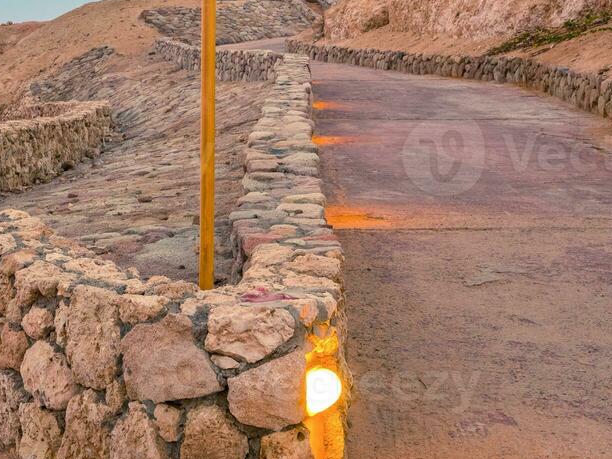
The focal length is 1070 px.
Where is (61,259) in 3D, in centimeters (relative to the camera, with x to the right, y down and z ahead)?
(-115, 14, 498)

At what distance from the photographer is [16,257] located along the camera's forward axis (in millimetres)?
4907

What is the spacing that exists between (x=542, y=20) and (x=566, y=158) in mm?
11808

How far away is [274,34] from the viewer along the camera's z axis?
141 ft

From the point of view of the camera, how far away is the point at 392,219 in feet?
27.4

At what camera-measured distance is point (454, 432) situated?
15.5ft

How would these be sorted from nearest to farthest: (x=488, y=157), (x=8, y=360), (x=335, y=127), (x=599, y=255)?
(x=8, y=360)
(x=599, y=255)
(x=488, y=157)
(x=335, y=127)

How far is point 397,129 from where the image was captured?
13.6 m

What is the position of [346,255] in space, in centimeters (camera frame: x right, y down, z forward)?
(27, 17, 728)

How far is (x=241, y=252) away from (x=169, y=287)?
1.56 m

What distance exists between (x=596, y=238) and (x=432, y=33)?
20233 mm

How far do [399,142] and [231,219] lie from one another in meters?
5.98

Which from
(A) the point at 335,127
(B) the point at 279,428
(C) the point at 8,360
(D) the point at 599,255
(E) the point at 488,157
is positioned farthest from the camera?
(A) the point at 335,127

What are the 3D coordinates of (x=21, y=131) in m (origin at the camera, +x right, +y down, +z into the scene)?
(-4.31, -1.48, 15.93)

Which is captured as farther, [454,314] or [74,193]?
[74,193]

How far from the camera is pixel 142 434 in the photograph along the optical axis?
13.5ft

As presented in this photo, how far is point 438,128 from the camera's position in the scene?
13.6m

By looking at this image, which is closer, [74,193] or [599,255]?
[599,255]

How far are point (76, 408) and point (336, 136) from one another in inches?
347

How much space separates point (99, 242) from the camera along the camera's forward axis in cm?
937

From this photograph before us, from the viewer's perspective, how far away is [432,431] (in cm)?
475

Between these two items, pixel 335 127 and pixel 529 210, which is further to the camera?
pixel 335 127

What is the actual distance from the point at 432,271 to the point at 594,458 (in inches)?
99.6
